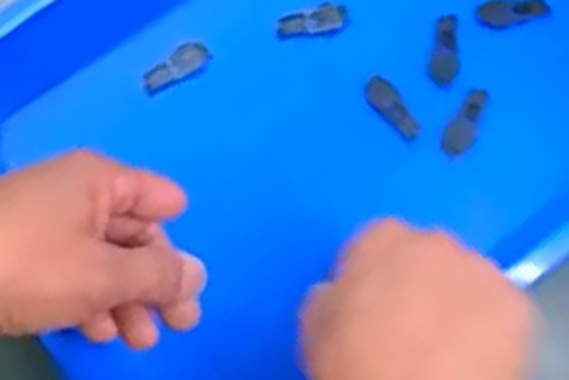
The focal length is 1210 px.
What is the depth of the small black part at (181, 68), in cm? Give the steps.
Endpoints: (143, 83), (208, 50)
Real span ≈ 3.9 cm
Apparent span = √((208 − 143)² + (83 − 50)²) = 73 px
Distance from the camera = focal length × real span ÷ apparent span = 1210 × 3.9 ÷ 73 = 64.6 cm
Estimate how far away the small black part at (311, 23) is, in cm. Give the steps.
Endpoints: (276, 29), (347, 15)
Real span ≈ 3.9 cm
Apparent span = √((347 − 276)² + (29 − 15)²) = 72 px
Distance from the camera = focal length × real span ÷ apparent span = 1210 × 3.9 ÷ 72 = 65.5 cm
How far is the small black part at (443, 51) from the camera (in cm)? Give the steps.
Endpoints: (453, 15), (440, 86)
Real span ≈ 3.8 cm
Apparent span = √((453 − 440)² + (86 − 15)²) = 72 px
Distance from the camera = focal length × real span ÷ apparent span = 1210 × 3.8 ÷ 72 = 63.9 cm
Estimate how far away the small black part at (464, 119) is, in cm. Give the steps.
Endpoints: (487, 92), (446, 153)
Real span ≈ 3.8 cm
Apparent span = √((487 − 446)² + (153 − 92)²) = 73 px
Distance from the camera = focal length × real span ÷ apparent span = 1210 × 3.8 ÷ 73 = 63.0 cm
